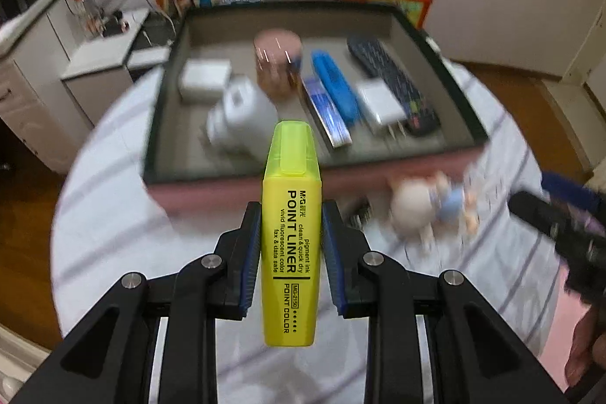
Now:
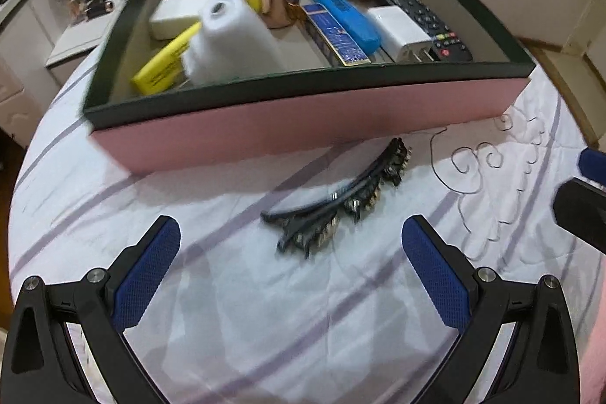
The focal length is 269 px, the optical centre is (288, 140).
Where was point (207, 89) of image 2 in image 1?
[231, 170]
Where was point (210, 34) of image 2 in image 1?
[231, 120]
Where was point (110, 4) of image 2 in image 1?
[125, 25]
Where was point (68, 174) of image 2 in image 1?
[112, 206]
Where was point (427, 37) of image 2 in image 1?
[402, 113]
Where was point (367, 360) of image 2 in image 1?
[328, 351]
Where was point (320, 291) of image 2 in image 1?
hidden
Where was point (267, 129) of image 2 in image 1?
hidden
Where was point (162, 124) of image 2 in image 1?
[199, 187]
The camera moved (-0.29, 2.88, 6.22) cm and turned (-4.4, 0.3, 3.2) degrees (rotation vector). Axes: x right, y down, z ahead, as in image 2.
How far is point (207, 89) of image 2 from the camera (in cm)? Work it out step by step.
In image 1: (231, 170)
Lens distortion: small
Without the rotation = (231, 170) rotated by (4.4, -0.3, -3.2) degrees = (231, 152)
Parallax in y = 152 - 89 = 63 px
Pixels from centre = 152 - 140 = 12 px
Depth = (focal length * move down - pixels from centre * move ahead) / parallax = (269 * 2.88 - 12 * 6.22) / 63 = (774.72 - 74.64) / 63 = 700.08 / 63 = 11.1 cm
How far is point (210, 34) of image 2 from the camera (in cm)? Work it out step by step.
In image 1: (231, 120)
Lens distortion: too large to triangulate
Depth ~ 13.0 cm
